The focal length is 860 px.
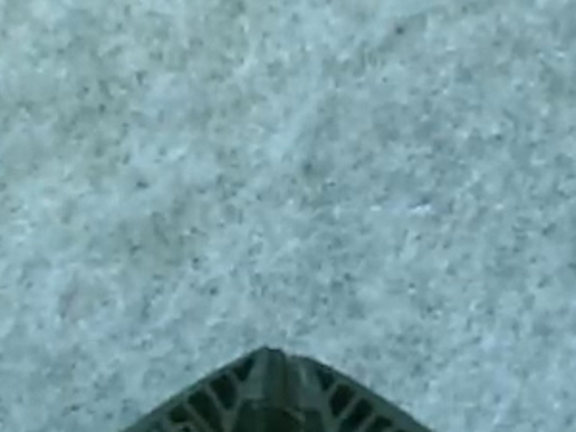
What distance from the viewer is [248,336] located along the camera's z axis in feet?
0.474

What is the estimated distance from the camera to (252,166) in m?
0.150

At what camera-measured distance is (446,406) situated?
0.136 meters

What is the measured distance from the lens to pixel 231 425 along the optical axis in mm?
108

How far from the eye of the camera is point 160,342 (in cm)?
14.7

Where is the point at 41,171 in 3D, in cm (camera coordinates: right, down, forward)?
(-4.4, -0.8, 15.8)

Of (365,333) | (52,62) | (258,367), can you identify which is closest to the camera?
(258,367)

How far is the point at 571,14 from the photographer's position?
0.472ft

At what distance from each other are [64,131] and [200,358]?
48mm

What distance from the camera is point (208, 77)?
154 millimetres

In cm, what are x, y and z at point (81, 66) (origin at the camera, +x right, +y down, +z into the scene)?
(-3.7, -2.7, 16.0)

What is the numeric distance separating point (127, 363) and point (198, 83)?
0.164 feet

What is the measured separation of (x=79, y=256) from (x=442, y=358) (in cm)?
6.5

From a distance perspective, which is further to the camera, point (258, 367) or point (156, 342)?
point (156, 342)

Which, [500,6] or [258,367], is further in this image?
[500,6]

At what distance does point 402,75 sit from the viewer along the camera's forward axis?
0.483 ft

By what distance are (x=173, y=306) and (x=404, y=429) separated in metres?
0.054

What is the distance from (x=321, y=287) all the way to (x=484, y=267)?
2.7cm

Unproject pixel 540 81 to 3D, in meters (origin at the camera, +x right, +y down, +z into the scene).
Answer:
(0.042, -0.023, 0.143)

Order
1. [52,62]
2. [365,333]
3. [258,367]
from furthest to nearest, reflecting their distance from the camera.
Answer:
[52,62] > [365,333] > [258,367]

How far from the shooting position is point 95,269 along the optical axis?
15.2 centimetres

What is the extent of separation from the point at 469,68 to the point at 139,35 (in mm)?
60
